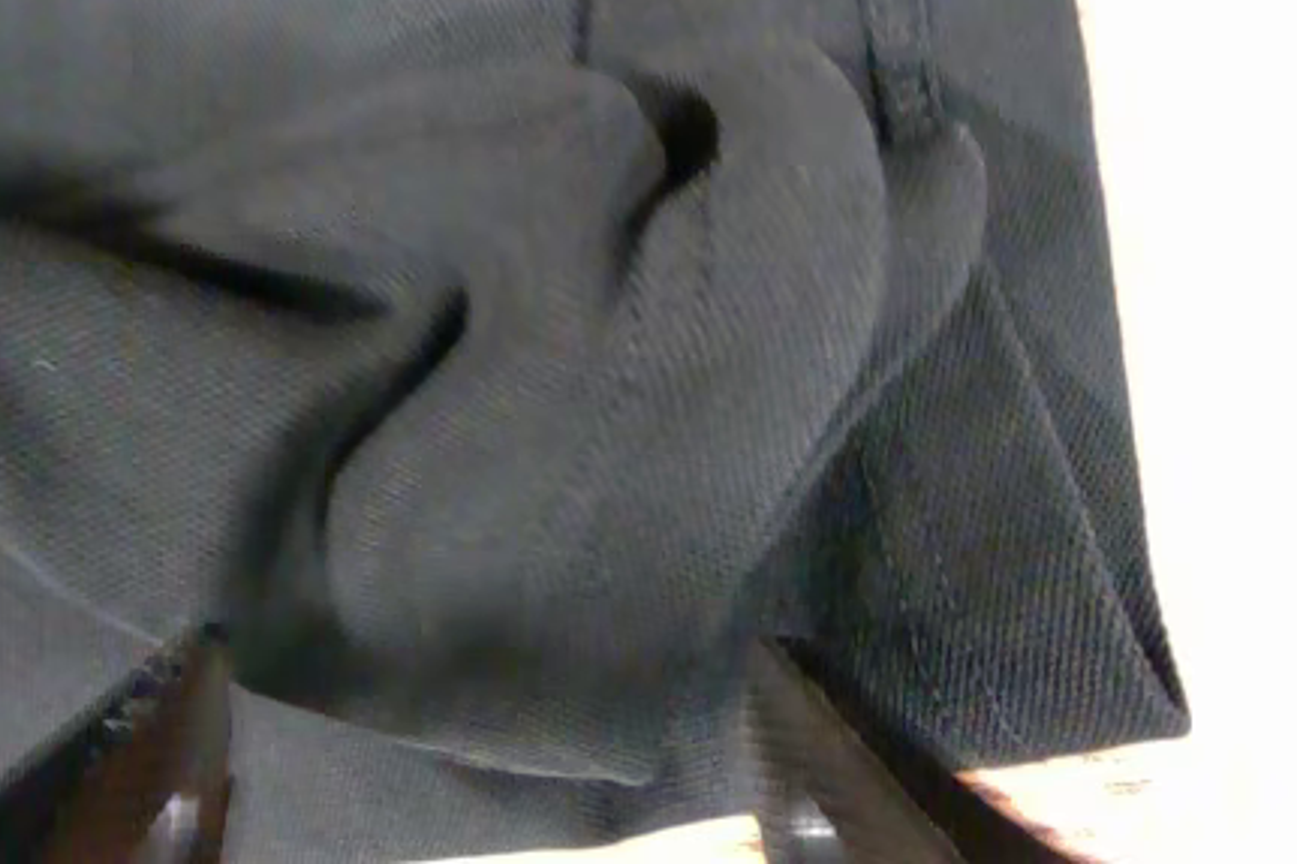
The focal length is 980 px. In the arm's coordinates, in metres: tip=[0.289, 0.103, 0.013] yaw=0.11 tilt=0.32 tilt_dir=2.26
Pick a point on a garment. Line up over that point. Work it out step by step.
Garment: pixel (326, 215)
Where the gripper would land: (526, 624)
Offset right in the picture: about -0.024 m
Offset up in the picture: about 0.043 m
Picture right, in the arm's axes = (cos(yaw), sin(yaw)) = (cos(0.11), sin(0.11)) = (0.994, 0.110)
Picture up, in the arm's axes = (-sin(yaw), cos(yaw)) = (-0.110, 0.994)
Move = offset right * picture right + offset up * picture up = -0.024 * (0.994, 0.110) + 0.043 * (-0.110, 0.994) = (-0.029, 0.040) m
Target = tip + move = (0.289, 0.103) + (-0.029, 0.040) = (0.260, 0.143) m
Distance to move = sqrt((-0.029)^2 + 0.040^2) = 0.049 m
Lined up before the move (within 0.02 m)? 0.049 >= 0.02, so no
